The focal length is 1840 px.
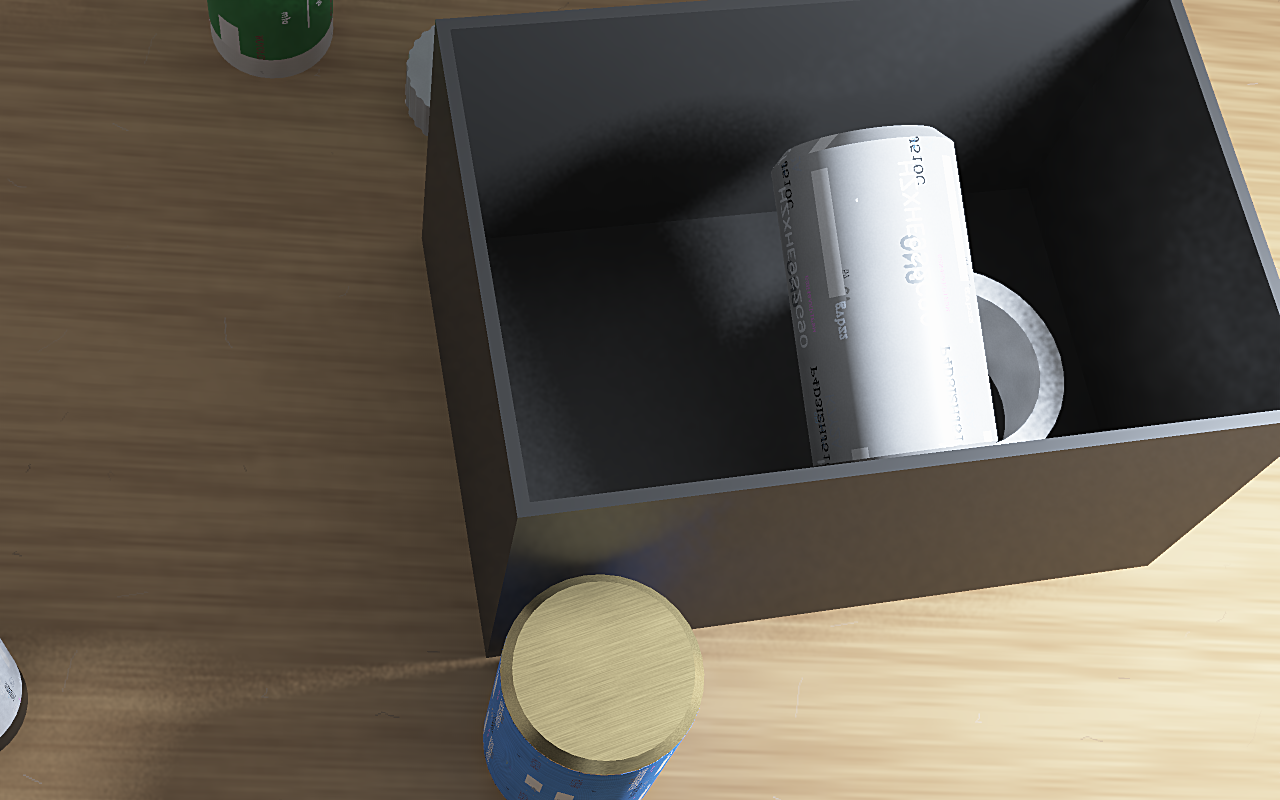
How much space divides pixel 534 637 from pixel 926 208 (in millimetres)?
224

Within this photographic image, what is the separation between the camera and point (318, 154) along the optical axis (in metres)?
0.851

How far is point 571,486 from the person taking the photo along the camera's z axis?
31.44 inches

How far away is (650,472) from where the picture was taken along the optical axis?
80.6 cm

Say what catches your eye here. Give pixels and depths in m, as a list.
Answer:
- can (591,692): 0.653 m

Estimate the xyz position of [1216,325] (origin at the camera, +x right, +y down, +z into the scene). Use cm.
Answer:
(23.0, -3.0, 73.2)

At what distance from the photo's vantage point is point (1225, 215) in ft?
2.349

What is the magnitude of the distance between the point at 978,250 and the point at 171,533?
39.5cm

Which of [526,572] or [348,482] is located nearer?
[526,572]

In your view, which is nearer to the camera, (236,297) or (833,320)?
(833,320)

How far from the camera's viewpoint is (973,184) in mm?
881

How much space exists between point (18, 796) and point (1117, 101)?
1.761 feet

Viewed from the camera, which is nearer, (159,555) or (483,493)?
(483,493)

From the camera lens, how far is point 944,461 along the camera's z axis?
0.642 meters

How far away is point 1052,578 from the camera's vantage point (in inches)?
32.07

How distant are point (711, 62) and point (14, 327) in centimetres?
32.3

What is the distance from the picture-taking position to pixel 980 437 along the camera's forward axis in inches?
28.01

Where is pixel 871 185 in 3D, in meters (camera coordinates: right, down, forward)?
(0.089, -0.083, 0.706)
